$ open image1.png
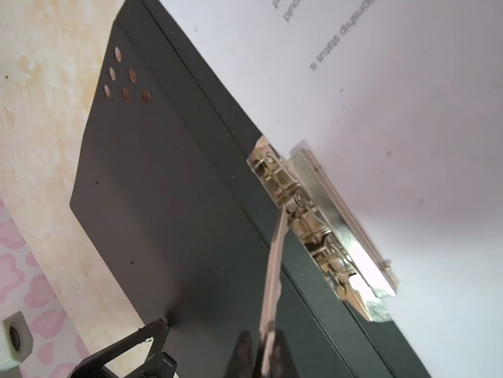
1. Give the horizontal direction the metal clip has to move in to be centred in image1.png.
Left.
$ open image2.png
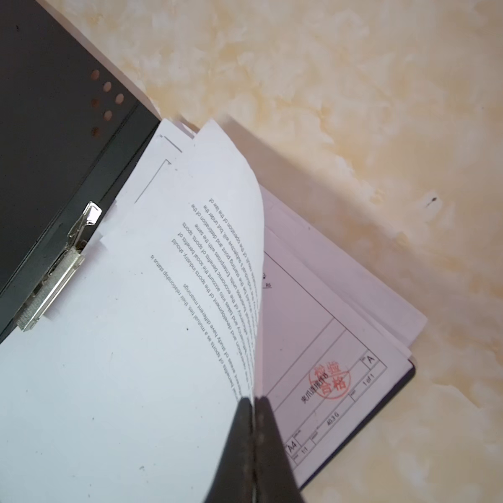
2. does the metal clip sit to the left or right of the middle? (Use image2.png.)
Left.
